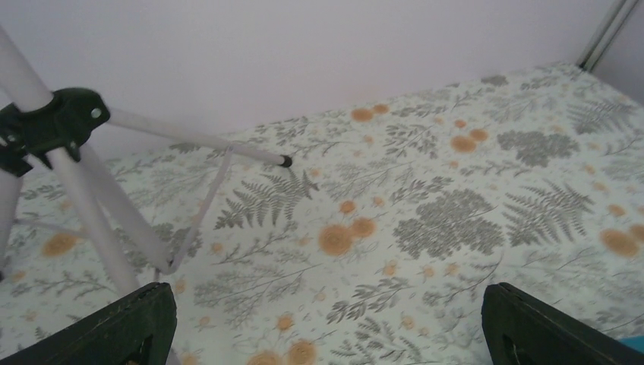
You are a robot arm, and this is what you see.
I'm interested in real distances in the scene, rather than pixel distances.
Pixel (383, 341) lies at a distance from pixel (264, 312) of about 0.133 meters.
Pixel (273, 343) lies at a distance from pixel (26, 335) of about 0.270 meters.
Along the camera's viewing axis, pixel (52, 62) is 0.412 meters out.
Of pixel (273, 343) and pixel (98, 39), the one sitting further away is pixel (98, 39).
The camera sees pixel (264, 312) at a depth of 0.368 meters.
